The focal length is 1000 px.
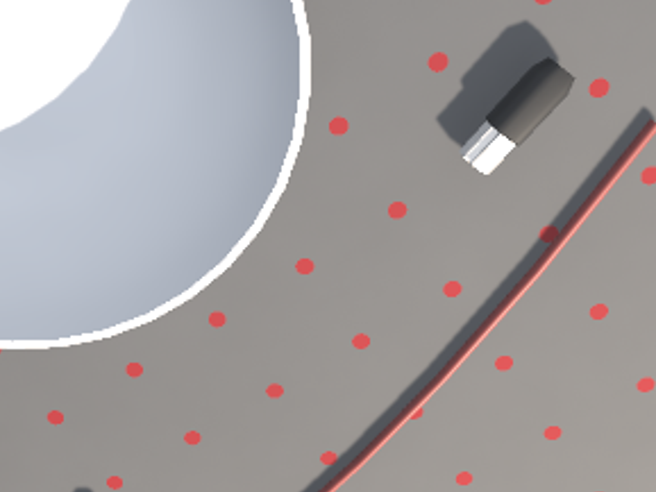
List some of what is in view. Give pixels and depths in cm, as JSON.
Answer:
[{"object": "plug", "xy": [518, 114], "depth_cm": 36.5}, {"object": "bowl", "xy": [1, 46], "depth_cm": 33.8}]

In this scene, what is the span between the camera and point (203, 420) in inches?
16.66

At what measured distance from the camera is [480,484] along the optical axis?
453mm

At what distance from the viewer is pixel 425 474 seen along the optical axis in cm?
44.8

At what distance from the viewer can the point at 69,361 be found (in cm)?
40.3
